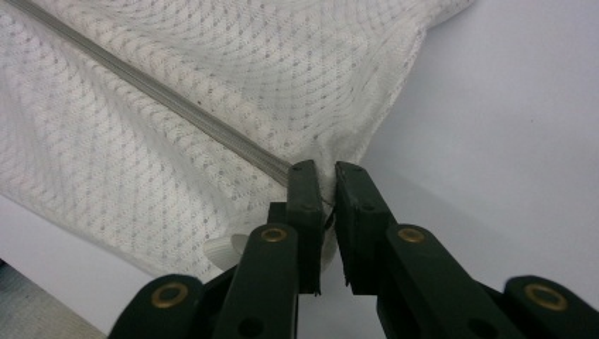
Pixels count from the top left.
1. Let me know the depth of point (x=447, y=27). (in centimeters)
15.6 centimetres.
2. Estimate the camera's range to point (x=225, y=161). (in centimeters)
13.2 centimetres.
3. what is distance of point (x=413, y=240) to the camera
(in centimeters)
6.7 centimetres.
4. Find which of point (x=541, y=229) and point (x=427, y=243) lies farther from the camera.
Point (x=541, y=229).
